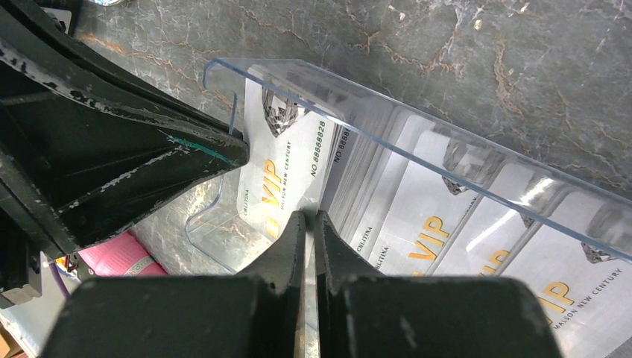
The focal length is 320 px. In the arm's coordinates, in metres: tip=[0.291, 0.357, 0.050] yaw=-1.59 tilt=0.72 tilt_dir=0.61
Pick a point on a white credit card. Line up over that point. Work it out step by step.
White credit card: at (282, 175)
Going straight down, the gripper lands at: (345, 190)
Error right in the picture ~ -0.016 m
Error up in the picture ~ 0.018 m
Picture right, in the arm's axes = (cos(yaw), sin(yaw)) = (cos(-1.59), sin(-1.59)) = (-0.019, -1.000)
Picture up, in the arm's axes = (-sin(yaw), cos(yaw)) = (1.000, -0.019)
Move = error right * picture right + error up * picture up = -0.016 * (-0.019, -1.000) + 0.018 * (1.000, -0.019) = (0.018, 0.016) m
Target = tip + move = (0.291, 0.357) + (0.018, 0.016) = (0.309, 0.373) m
Distance to move = sqrt(0.018**2 + 0.016**2) = 0.024 m
Lined up to begin with (within 0.02 m)? 0.024 >= 0.02, so no
